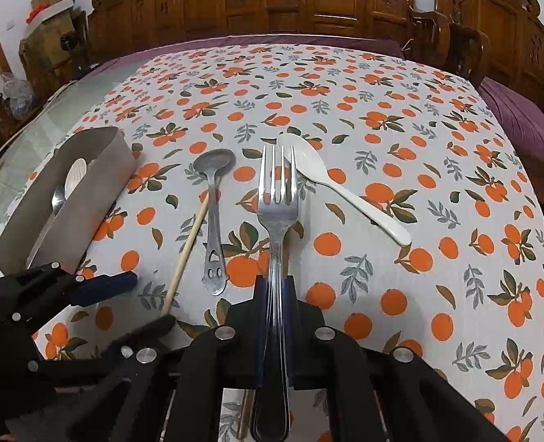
Prompt: What depth would a depth sensor at the camera report for the steel fork at (277, 207)? (Unit: metres) No need to be exact. Digits only.
Response: 0.16

Prompt: What depth would a depth sensor at the camera report for the spot at pixel (371, 146)? (Unit: metres) No need to be exact. Digits only.
Response: 0.26

Prompt: What depth would a depth sensor at the camera report for the spot at pixel (177, 369)? (Unit: metres) No need to be exact. Digits only.
Response: 0.07

Prompt: What depth would a depth sensor at the camera report for the spot at pixel (210, 201)? (Unit: metres) No need to be exact. Digits only.
Response: 0.23

